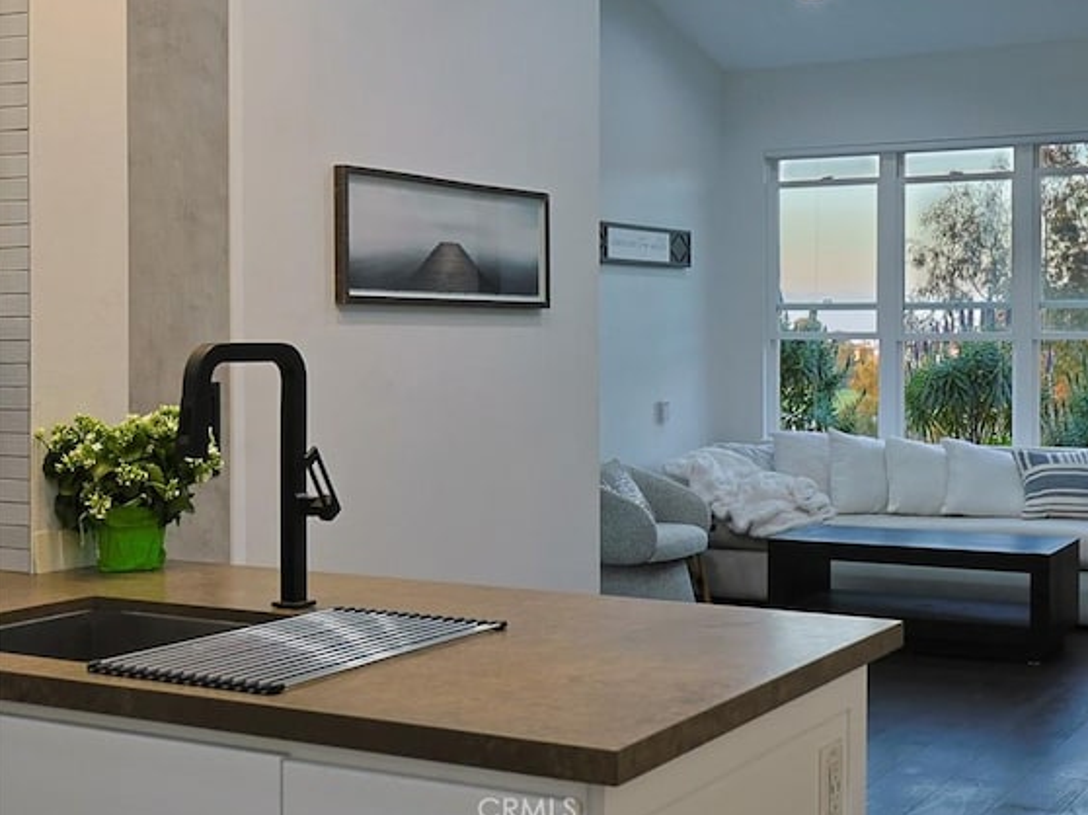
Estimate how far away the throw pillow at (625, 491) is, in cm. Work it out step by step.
Edge pixels: (601, 466), (655, 520)
Actual size ≈ 34.5 cm
Size in the image = √((655 − 601)² + (520 − 466)²) = 76 px
Focal length ≈ 1590 px
Depth = focal length × actual size ÷ size in the image = 1590 × 34.5 ÷ 76 = 721.8 cm
